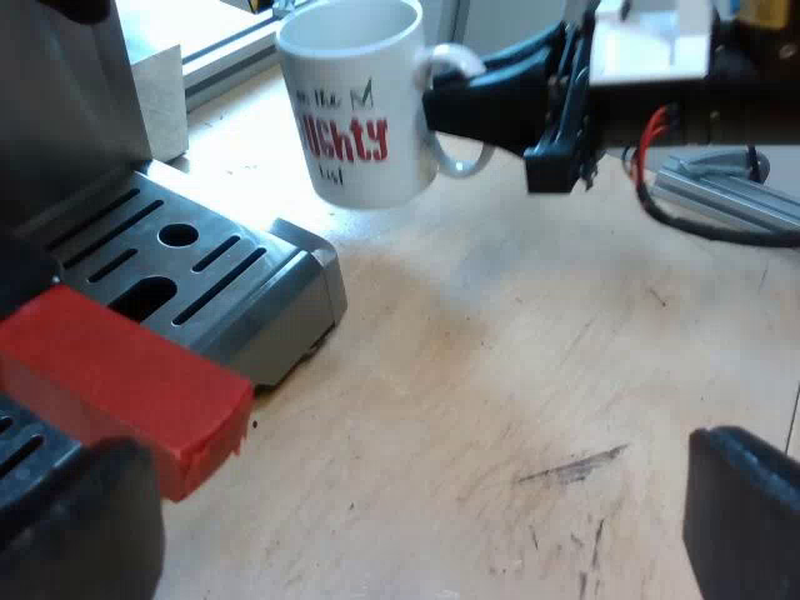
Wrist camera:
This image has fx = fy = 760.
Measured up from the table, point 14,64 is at 13.5 centimetres.
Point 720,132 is 14.4 centimetres above the table.
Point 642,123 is 13.9 centimetres above the table.
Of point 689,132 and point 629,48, point 629,48 is higher.
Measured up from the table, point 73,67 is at 12.2 centimetres.
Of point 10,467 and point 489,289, point 10,467 is higher.
